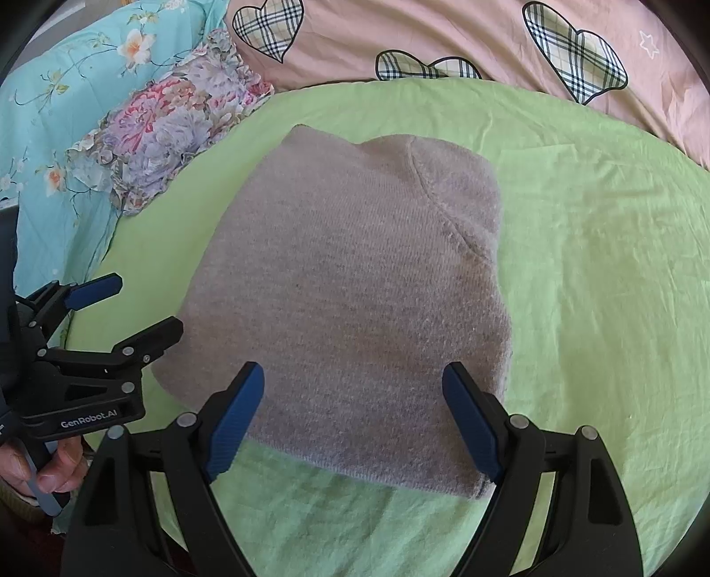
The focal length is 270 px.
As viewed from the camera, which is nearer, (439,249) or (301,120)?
(439,249)

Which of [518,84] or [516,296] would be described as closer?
[516,296]

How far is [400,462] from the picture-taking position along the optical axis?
11.1 centimetres

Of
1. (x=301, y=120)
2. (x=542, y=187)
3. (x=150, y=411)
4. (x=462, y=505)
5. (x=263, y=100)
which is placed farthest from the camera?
(x=263, y=100)

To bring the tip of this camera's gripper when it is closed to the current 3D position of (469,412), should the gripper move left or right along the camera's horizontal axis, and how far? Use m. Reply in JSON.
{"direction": "right", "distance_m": 0.039}

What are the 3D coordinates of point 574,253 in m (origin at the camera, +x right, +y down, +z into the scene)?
(0.209, -0.037, 0.194)

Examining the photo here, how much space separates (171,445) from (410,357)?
0.379 ft

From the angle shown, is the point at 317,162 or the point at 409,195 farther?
the point at 317,162

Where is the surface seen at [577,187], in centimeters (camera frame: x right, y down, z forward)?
(27.2, -12.7, 22.9)

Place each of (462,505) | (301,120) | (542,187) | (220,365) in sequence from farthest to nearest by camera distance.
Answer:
(301,120)
(542,187)
(220,365)
(462,505)

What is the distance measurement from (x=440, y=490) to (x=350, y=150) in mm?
287

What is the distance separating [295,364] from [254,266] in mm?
74

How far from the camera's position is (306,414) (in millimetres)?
133

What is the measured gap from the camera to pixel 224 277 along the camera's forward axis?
18.0 centimetres

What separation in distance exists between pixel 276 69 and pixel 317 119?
25.2 cm

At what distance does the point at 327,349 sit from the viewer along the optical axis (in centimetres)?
14.8

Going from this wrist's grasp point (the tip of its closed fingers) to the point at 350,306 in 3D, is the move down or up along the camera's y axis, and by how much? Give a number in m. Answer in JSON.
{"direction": "up", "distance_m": 0.029}

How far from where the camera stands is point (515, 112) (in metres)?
0.297

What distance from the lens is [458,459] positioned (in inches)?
4.10

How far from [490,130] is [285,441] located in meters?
0.405

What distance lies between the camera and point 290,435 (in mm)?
129

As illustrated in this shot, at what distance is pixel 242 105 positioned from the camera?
0.490m

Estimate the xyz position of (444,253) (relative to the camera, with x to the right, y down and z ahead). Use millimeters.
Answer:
(56, -24, 158)

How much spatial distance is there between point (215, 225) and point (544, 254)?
0.359m

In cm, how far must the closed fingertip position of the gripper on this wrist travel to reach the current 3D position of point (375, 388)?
1.7

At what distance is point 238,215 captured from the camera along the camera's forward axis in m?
0.195

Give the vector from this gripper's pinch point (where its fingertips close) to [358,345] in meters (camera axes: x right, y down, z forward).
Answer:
(0.002, -0.008, 0.017)
